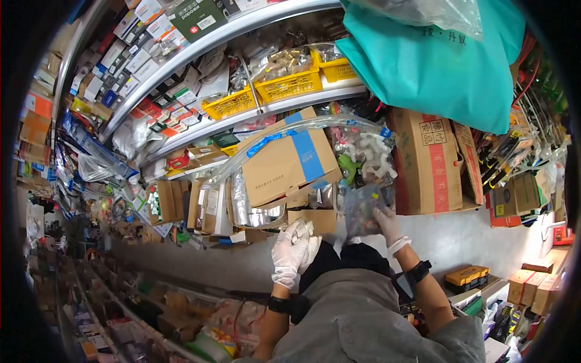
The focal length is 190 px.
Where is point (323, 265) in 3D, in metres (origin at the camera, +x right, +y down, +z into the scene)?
(0.187, 0.528, 1.173)

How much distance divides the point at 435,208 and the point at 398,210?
0.228 metres

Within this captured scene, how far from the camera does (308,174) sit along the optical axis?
60.4cm

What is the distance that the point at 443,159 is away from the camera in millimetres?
344

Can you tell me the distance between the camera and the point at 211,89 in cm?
52.8

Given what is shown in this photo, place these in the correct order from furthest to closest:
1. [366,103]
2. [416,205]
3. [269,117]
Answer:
[269,117], [366,103], [416,205]

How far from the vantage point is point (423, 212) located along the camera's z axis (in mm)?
365

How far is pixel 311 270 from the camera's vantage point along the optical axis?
117.5 cm

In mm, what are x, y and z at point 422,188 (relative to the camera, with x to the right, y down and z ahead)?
(310, 4, 378)

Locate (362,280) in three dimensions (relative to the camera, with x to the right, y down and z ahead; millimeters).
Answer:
(153, 214, 368)

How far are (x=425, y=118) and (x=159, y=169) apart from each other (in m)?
1.485

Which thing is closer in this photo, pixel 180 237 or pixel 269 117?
pixel 269 117

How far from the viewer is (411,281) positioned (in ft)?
1.008

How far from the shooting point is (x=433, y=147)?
0.363 meters

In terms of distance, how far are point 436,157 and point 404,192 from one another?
175 millimetres

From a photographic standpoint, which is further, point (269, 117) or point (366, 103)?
point (269, 117)

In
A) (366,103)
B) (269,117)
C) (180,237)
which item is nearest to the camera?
(366,103)

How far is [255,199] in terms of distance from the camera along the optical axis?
66.0 cm

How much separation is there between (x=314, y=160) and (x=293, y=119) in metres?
0.190

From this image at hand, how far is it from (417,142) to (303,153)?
1.212 feet

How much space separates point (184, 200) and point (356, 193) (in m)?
1.259

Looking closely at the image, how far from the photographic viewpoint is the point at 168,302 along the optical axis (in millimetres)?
996

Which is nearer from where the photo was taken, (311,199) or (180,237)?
(311,199)
